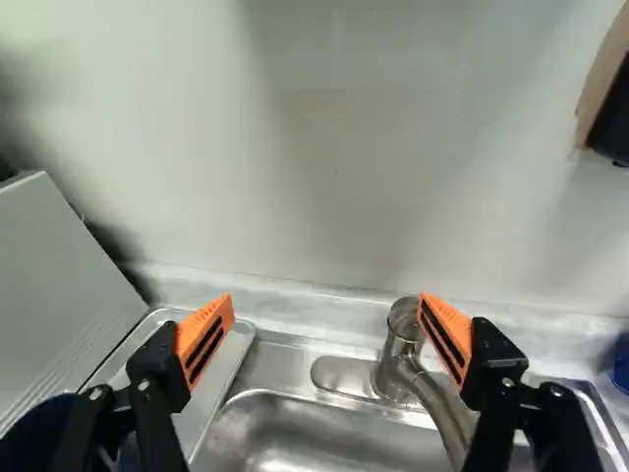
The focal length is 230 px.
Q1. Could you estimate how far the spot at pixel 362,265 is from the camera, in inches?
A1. 14.8in

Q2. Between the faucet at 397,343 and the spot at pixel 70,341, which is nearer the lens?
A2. The faucet at 397,343

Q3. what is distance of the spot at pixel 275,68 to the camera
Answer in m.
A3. 0.235m

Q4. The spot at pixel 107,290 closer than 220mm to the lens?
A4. No

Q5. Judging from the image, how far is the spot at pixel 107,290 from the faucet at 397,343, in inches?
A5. 18.3in

